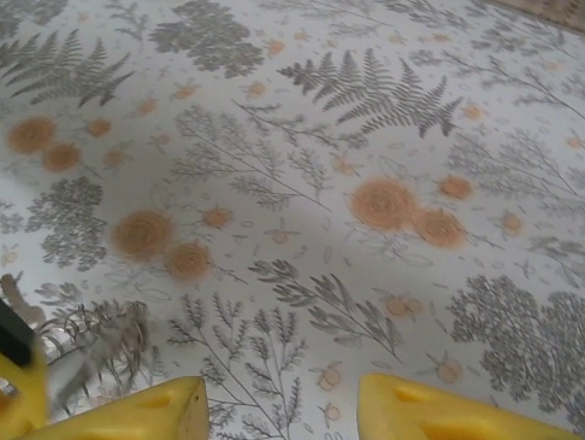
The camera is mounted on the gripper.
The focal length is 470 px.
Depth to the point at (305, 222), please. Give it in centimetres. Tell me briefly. That's 33.4 cm.
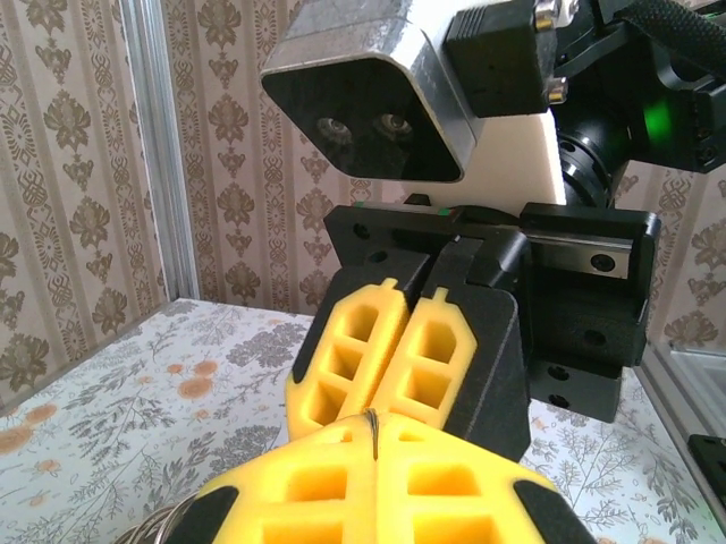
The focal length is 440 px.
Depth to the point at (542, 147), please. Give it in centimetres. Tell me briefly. That's 11.2 cm.
